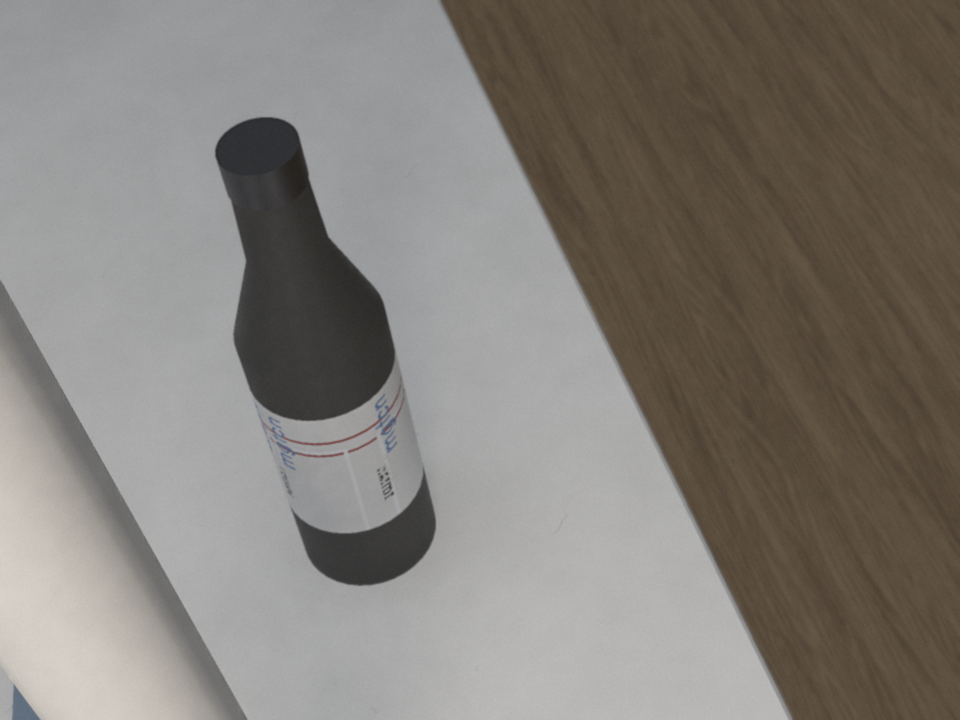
the point at (x=659, y=287) vs the point at (x=301, y=378) farther = The point at (x=659, y=287).
est. distance the bottle at (x=322, y=369) to the point at (x=644, y=551) = 18.2 centimetres.
range to the bottle at (x=322, y=369) = 66.0 centimetres.
depth order the point at (x=818, y=584) vs the point at (x=537, y=135) - farther = The point at (x=537, y=135).
straight-line distance the point at (x=301, y=378) to the point at (x=211, y=640) = 15.6 centimetres.
